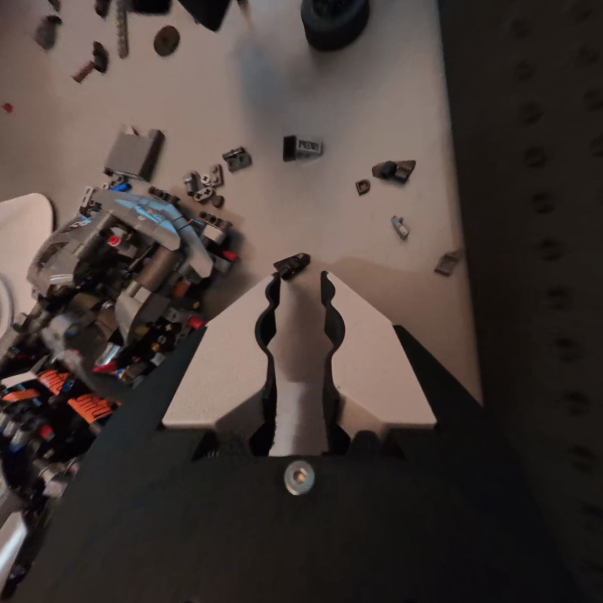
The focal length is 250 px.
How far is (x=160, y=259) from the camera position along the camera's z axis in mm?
140

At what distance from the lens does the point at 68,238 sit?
16.4 cm

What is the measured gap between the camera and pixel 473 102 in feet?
0.43

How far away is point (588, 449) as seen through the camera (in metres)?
0.10

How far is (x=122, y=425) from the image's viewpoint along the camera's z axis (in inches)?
2.44

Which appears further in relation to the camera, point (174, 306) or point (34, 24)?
point (34, 24)

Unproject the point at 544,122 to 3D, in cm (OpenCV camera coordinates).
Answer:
(11.1, -8.2, 11.6)

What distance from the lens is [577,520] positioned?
10.1cm

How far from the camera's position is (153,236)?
146 mm

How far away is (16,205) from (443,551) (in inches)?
15.14

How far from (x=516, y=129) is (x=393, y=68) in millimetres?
87

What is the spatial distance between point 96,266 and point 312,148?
15.8 cm

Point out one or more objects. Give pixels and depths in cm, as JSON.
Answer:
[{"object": "black tyre", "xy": [334, 23], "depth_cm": 15.5}]

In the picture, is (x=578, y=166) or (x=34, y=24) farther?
(x=34, y=24)

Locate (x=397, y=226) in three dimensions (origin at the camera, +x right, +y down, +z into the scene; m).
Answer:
(0.054, -0.042, 0.142)

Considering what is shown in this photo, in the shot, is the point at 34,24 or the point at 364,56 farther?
the point at 34,24

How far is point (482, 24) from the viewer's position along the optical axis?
5.01 inches

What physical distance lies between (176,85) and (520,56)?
23.0 cm
